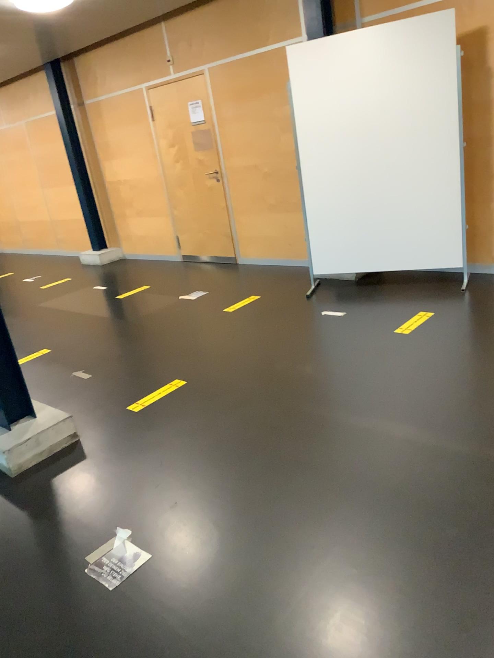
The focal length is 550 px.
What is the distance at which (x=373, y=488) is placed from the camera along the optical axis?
2.14m

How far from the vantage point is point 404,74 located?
3.91 m

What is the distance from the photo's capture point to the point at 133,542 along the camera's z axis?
6.81 ft

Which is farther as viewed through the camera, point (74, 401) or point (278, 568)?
point (74, 401)

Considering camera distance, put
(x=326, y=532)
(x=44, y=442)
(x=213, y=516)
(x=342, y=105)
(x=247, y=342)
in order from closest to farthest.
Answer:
(x=326, y=532) → (x=213, y=516) → (x=44, y=442) → (x=247, y=342) → (x=342, y=105)

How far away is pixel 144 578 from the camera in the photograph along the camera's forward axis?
189cm

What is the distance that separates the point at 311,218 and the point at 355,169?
1.74 feet

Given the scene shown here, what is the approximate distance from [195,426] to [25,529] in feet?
3.06

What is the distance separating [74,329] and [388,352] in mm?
2762

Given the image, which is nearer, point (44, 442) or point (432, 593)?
point (432, 593)

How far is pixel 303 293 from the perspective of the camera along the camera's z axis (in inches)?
189

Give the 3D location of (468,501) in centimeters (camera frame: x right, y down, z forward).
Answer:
(81, 65, 198)

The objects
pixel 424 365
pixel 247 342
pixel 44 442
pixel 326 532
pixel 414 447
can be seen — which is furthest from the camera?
pixel 247 342

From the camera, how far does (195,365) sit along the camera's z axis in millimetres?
3631

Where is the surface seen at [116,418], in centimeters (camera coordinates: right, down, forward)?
(-74, 55, 309)

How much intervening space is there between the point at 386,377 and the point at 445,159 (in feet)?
6.35

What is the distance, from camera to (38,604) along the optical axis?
1.86 metres

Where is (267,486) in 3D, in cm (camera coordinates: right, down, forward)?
(9, 68, 228)

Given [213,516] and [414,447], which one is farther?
[414,447]

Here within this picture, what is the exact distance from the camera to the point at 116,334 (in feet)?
14.8

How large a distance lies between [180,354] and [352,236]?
177 cm

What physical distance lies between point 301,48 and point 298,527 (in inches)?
138

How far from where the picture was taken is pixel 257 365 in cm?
347
